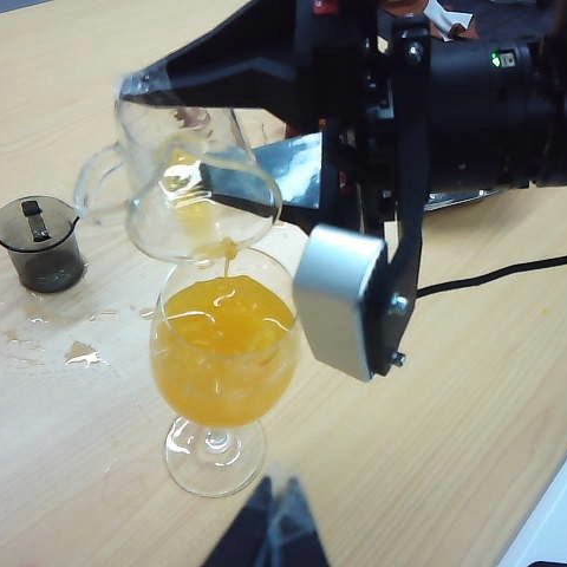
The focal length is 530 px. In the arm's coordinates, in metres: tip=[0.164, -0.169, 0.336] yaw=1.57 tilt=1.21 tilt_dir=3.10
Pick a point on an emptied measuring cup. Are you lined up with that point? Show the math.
Emptied measuring cup: pixel (33, 227)
Spot straight below the gripper: below the picture
Gap right in the picture ≈ -0.213 m
Gap up in the picture ≈ 0.290 m
Picture right, in the arm's axes = (cos(yaw), sin(yaw)) = (cos(1.57), sin(1.57)) = (0.001, 1.000)
Picture up, in the arm's axes = (-sin(yaw), cos(yaw)) = (-1.000, 0.001)
Move = gap right × picture right + gap up × picture up = -0.213 × (0.001, 1.000) + 0.290 × (-1.000, 0.001) = (-0.290, -0.213) m
Goal = tip + move = (0.164, -0.169) + (-0.290, -0.213) = (-0.126, -0.382) m
Length of the move = √((-0.290)² + (-0.213)²) = 0.360 m
Lined up (within 0.02 m)? 0.360 ≥ 0.02, so no
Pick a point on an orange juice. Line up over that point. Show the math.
Orange juice: pixel (226, 345)
Spot straight below the gripper: below the picture
Gap right in the picture ≈ -0.028 m
Gap up in the picture ≈ 0.117 m
Picture right, in the arm's axes = (cos(yaw), sin(yaw)) = (cos(1.57), sin(1.57)) = (0.001, 1.000)
Picture up, in the arm's axes = (-sin(yaw), cos(yaw)) = (-1.000, 0.001)
Move = gap right × picture right + gap up × picture up = -0.028 × (0.001, 1.000) + 0.117 × (-1.000, 0.001) = (-0.117, -0.028) m
Goal = tip + move = (0.164, -0.169) + (-0.117, -0.028) = (0.047, -0.197) m
Length of the move = √((-0.117)² + (-0.028)²) = 0.120 m
Lined up to begin with (within 0.02 m)? 0.120 ≥ 0.02, so no
